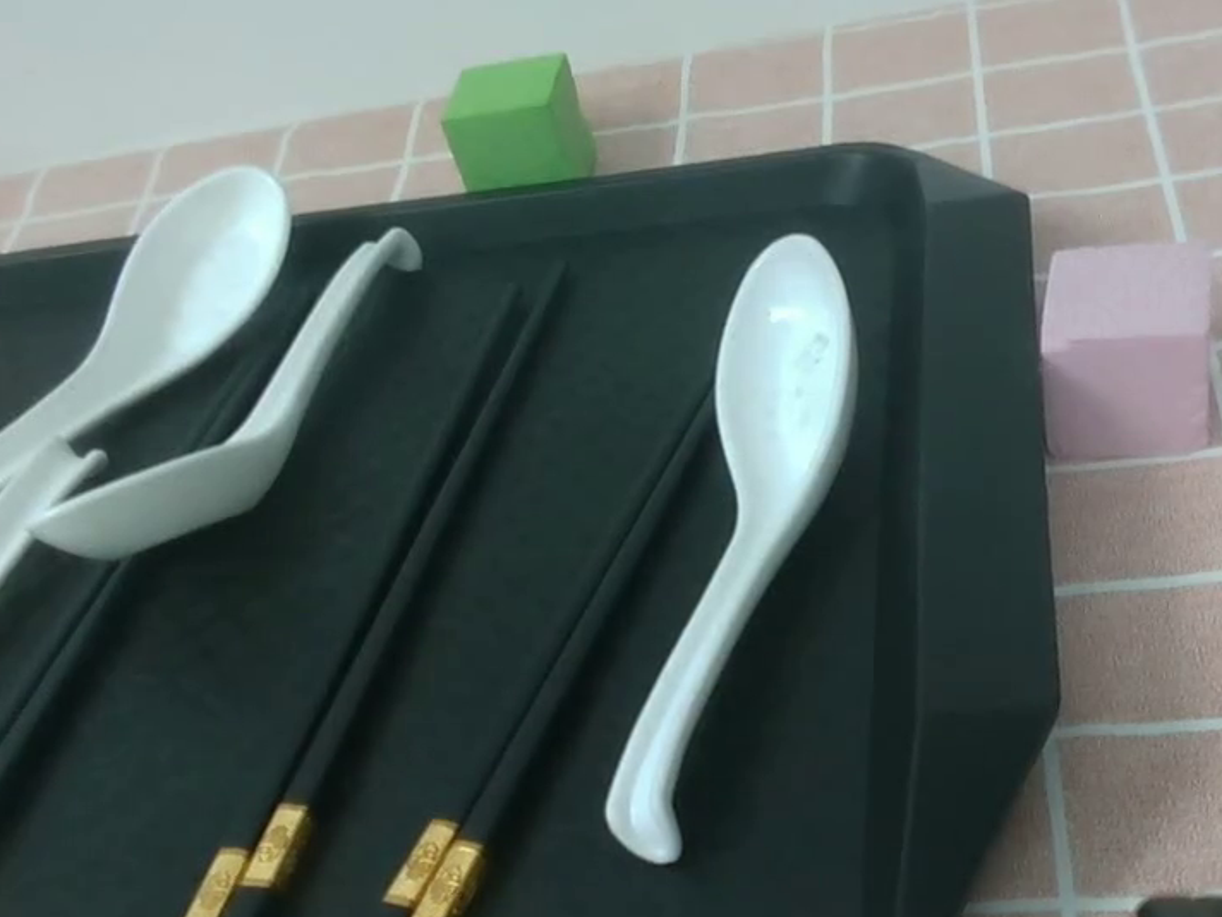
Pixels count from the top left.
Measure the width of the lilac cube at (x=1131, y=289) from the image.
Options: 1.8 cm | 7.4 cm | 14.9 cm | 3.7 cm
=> 3.7 cm
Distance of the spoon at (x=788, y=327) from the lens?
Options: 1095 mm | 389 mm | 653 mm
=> 389 mm
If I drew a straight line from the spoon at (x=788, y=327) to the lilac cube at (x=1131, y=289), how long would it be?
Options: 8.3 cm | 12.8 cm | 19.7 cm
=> 8.3 cm
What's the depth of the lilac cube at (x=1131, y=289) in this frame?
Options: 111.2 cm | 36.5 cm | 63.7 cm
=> 36.5 cm
